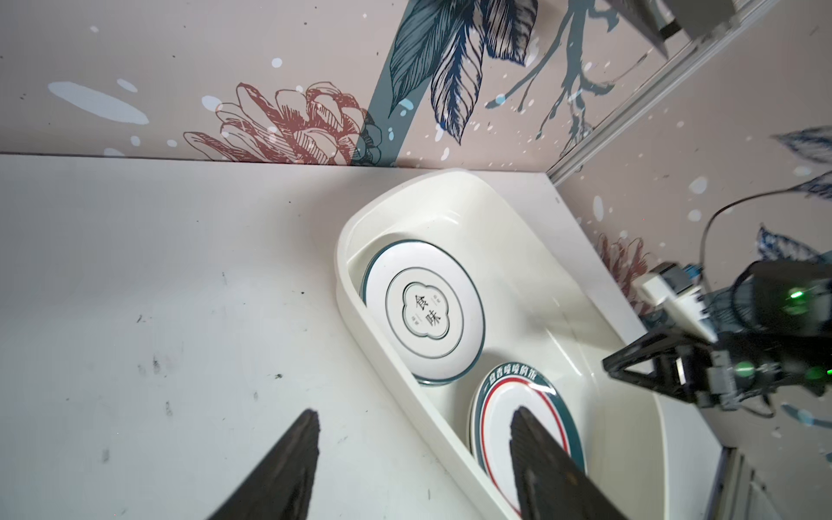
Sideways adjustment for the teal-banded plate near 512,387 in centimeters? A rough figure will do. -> right: 14cm
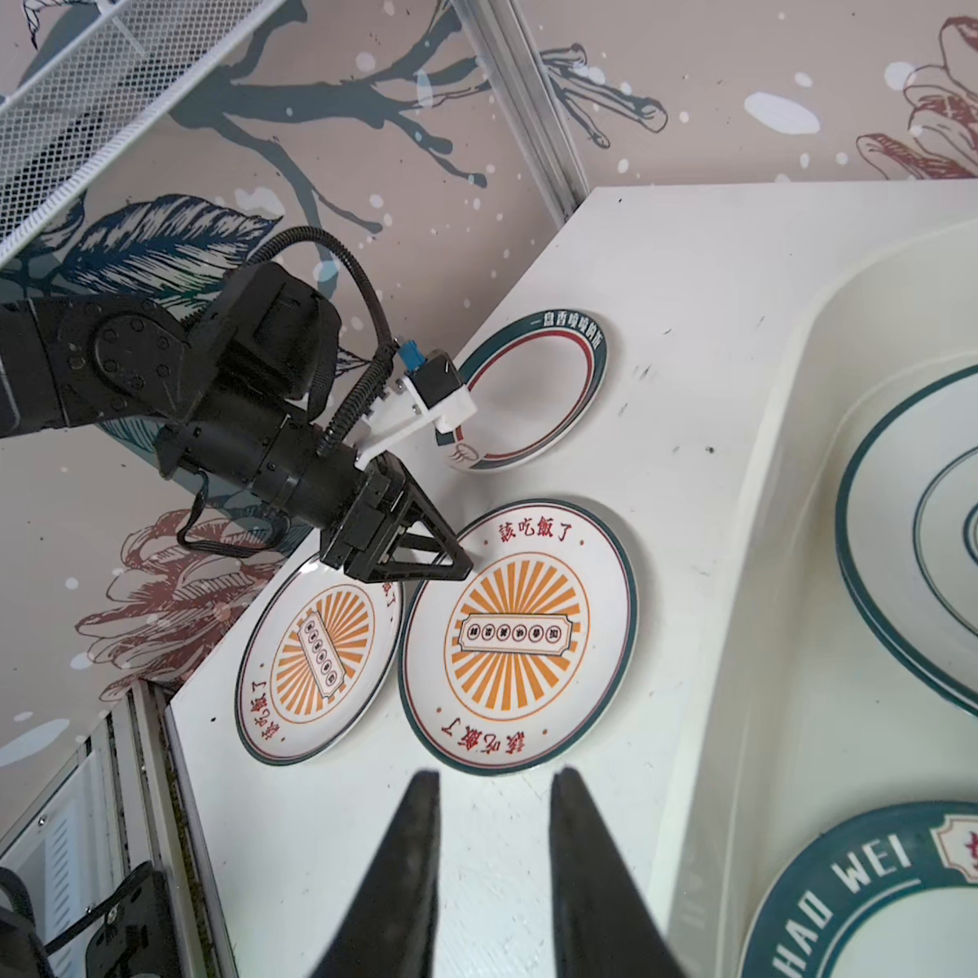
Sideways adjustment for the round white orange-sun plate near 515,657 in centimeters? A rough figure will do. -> right: 2cm
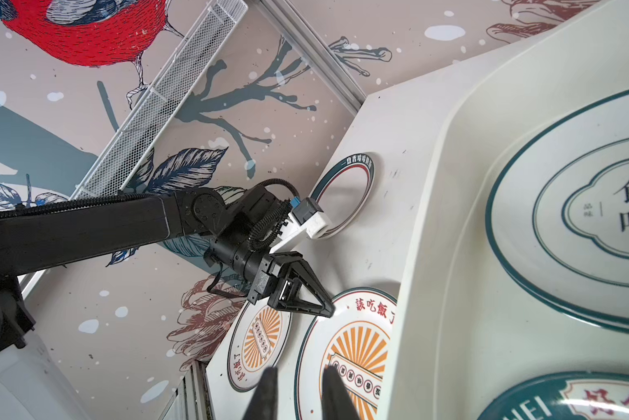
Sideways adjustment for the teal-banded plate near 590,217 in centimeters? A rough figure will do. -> right: 22cm
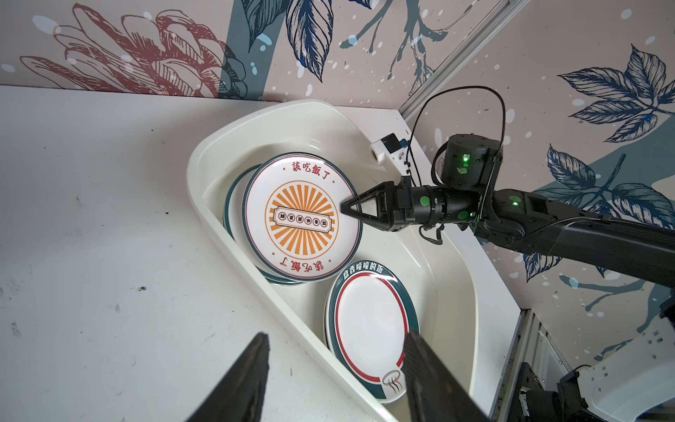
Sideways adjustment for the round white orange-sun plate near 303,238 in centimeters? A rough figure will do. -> left: 5cm
